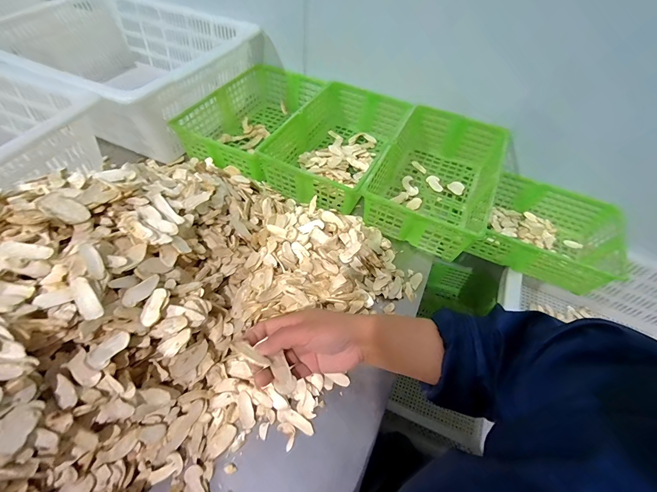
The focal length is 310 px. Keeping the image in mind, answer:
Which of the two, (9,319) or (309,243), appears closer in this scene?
(9,319)

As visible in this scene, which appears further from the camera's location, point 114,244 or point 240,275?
point 240,275

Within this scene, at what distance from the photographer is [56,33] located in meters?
0.83

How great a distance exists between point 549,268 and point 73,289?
792 mm

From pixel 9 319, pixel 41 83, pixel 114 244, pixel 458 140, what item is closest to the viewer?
pixel 9 319

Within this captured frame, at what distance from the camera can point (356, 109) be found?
2.591ft

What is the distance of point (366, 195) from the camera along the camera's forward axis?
1.776 ft

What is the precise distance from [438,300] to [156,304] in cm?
92.1

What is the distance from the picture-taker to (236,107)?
2.644 feet

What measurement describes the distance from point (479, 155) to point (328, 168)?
1.193 ft

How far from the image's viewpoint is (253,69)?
814 mm

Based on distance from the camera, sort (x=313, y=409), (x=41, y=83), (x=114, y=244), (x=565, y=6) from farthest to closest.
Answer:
(x=41, y=83), (x=565, y=6), (x=313, y=409), (x=114, y=244)

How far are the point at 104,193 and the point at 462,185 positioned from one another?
66.3 cm

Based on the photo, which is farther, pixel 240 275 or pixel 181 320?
pixel 240 275

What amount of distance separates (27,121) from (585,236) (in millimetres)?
1257

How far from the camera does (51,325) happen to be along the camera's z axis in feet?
0.99

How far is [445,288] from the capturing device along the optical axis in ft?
3.53

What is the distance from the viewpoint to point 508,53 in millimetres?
595

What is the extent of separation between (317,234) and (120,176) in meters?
0.30

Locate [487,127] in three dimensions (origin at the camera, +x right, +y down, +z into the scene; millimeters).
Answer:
(357, -267, 697)

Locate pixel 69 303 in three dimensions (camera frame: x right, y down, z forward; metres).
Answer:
(-0.265, 0.059, 0.318)

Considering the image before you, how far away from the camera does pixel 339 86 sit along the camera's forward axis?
0.77 meters

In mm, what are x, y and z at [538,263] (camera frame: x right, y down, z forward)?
(440, 37, 651)
